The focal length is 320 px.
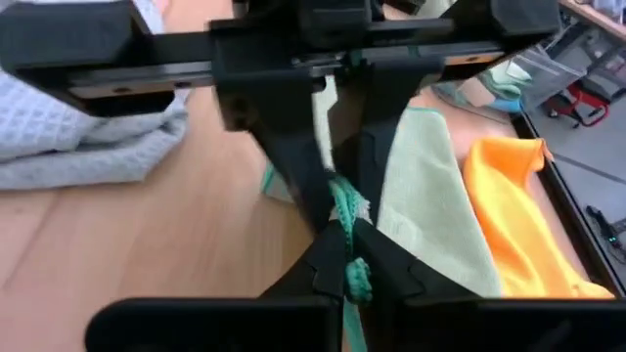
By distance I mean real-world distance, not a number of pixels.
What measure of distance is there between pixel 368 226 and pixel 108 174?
0.172 metres

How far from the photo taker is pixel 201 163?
235 millimetres

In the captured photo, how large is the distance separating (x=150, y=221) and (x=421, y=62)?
7.07 inches

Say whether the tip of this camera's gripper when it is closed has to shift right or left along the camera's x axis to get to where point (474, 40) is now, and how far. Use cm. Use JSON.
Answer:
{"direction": "right", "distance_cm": 5.3}

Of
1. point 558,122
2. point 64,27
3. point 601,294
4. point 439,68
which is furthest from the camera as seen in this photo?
point 558,122

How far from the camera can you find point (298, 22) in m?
0.102

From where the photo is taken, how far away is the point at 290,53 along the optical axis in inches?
3.93

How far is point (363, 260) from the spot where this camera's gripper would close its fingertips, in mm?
27

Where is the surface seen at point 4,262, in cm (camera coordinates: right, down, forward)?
(-15.7, 4.3, 15.9)

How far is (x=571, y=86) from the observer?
278.7 centimetres

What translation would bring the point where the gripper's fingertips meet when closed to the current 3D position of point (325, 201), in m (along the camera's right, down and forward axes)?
(-0.007, -0.010, 0.002)

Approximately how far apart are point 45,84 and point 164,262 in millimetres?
123

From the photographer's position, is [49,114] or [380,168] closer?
[380,168]

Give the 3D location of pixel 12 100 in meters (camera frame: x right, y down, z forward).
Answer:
(-0.165, -0.043, 0.171)

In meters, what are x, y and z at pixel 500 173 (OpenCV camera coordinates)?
(0.208, -0.005, 0.352)

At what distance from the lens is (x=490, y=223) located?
0.293 m

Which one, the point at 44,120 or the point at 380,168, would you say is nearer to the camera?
the point at 380,168

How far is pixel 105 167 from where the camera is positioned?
0.190 m

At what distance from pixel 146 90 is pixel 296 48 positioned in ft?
0.188

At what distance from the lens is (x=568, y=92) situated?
2.804 m

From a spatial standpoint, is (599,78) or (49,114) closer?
(49,114)

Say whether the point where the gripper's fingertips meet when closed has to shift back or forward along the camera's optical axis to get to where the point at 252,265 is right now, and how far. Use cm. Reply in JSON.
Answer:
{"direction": "forward", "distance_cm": 9.8}

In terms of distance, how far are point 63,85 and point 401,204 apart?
0.839ft

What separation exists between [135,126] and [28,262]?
95 millimetres

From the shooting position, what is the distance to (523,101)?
1.501ft

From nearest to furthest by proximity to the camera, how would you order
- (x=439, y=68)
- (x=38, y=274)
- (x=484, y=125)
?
(x=439, y=68)
(x=38, y=274)
(x=484, y=125)

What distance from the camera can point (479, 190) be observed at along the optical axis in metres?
0.321
